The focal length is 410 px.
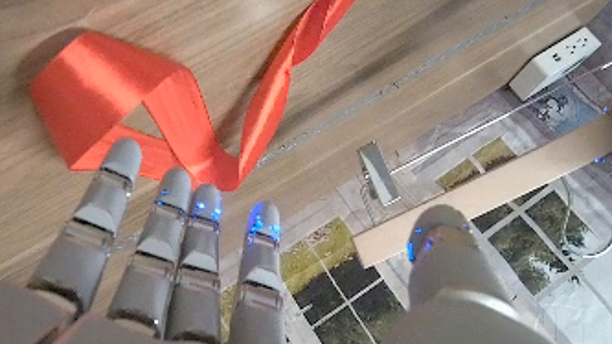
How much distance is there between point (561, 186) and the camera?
2.758 feet

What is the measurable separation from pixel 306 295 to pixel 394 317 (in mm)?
149

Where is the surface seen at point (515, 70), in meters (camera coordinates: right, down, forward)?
(0.384, -0.165, 0.895)

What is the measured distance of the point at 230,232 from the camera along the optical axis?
605mm

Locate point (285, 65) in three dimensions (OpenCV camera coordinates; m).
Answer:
(-0.018, -0.070, 0.320)

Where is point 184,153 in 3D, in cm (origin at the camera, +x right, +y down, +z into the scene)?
(-10.7, -1.4, 35.0)

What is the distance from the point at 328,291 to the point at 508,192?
0.38 m

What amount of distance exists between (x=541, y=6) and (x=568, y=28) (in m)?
0.26

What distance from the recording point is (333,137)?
1.842ft

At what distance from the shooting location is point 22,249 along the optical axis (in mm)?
306

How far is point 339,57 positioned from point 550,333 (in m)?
0.58

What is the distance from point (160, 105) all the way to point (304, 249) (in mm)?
463

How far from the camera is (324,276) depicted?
0.70 meters

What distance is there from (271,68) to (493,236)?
1.947ft

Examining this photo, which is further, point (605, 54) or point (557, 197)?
point (605, 54)

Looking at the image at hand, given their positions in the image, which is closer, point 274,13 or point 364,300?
point 274,13

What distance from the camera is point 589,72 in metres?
0.97

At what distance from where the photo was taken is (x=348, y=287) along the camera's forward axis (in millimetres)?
694

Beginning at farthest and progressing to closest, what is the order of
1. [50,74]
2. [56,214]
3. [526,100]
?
1. [526,100]
2. [56,214]
3. [50,74]

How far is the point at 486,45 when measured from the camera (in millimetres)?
654

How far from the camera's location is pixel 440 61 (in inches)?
23.20

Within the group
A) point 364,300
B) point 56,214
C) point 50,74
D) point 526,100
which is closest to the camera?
point 50,74
